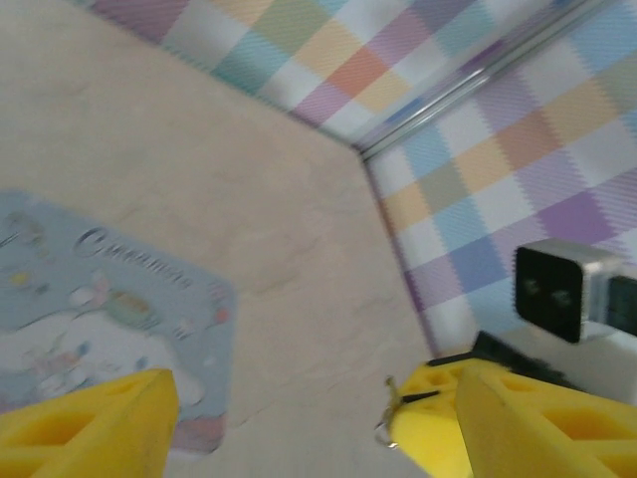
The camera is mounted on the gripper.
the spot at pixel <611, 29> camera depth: 66cm
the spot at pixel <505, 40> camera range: 73cm
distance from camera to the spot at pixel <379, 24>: 61cm
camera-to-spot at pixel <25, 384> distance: 19cm
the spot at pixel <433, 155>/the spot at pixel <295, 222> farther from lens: the spot at pixel <433, 155>
